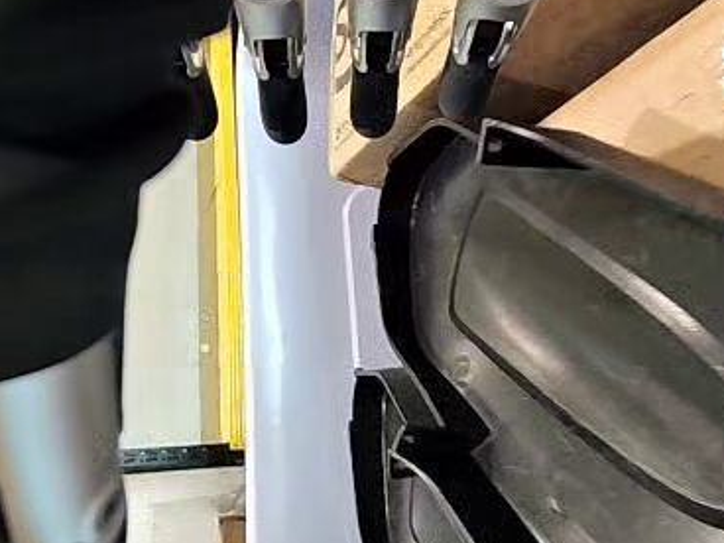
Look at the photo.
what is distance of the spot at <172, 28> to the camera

53 millimetres.

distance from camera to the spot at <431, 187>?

307 millimetres.

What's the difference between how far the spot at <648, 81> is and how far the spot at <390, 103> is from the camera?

29 millimetres.

